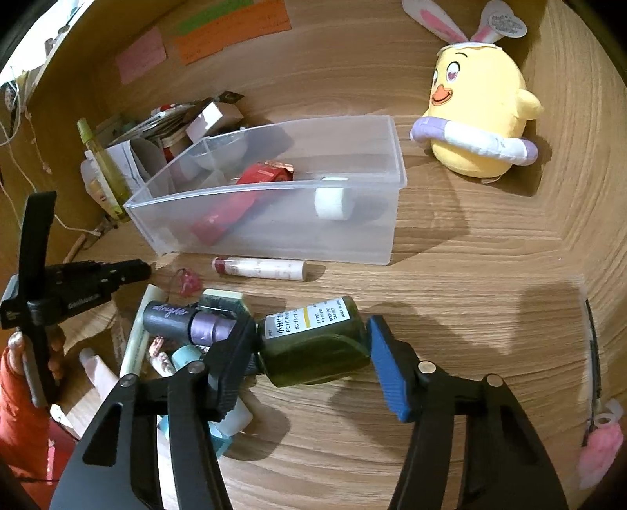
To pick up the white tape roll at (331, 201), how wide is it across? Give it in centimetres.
2.5 cm
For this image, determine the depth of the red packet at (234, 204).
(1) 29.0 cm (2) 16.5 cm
2
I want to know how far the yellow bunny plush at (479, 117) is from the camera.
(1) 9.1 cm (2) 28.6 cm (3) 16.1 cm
3
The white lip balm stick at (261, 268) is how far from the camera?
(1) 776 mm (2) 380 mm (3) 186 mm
3
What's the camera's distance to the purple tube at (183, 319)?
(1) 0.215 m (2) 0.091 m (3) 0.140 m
3
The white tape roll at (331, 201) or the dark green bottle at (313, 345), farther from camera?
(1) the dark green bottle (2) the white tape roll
2
